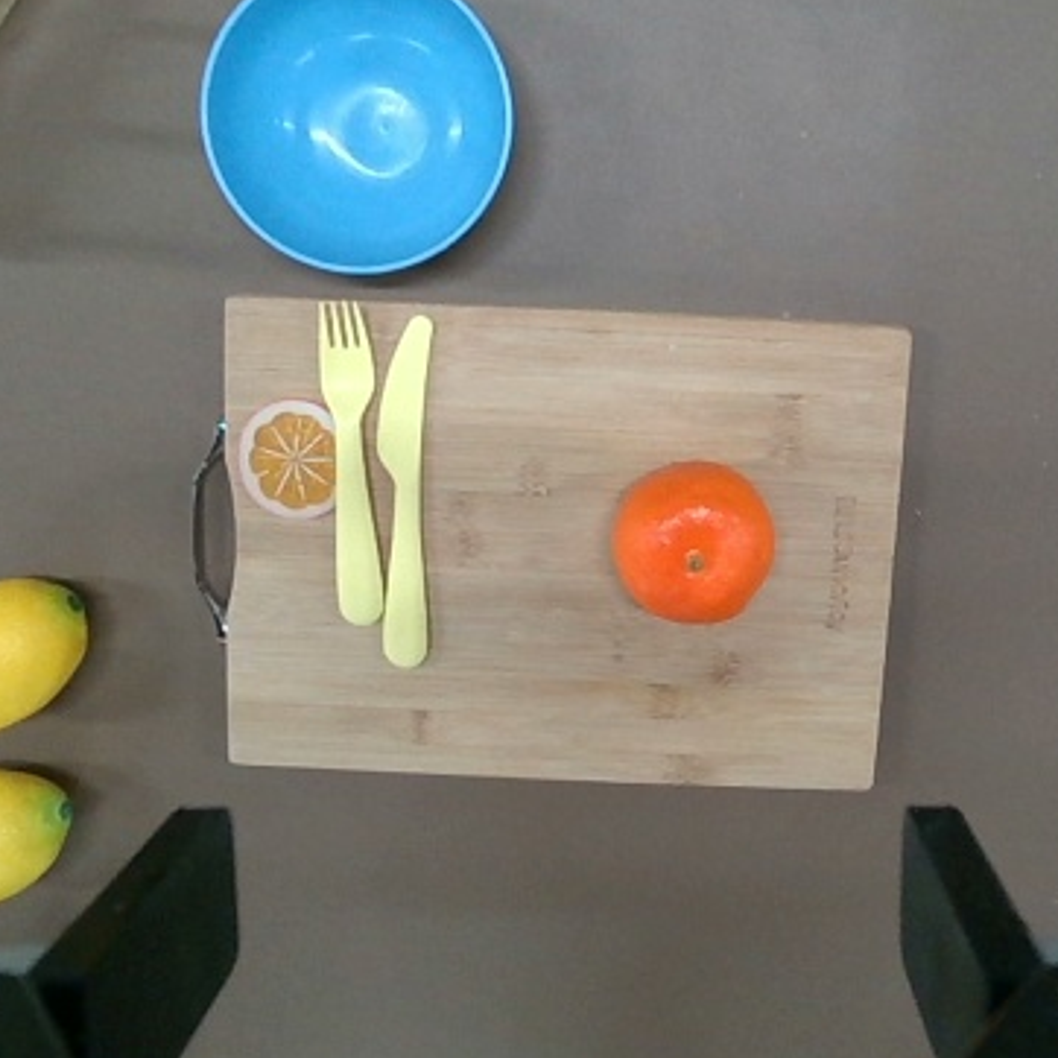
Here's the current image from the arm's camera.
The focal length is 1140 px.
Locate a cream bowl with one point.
I don't see the cream bowl anywhere in the frame.
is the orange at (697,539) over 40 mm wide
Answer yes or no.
Yes.
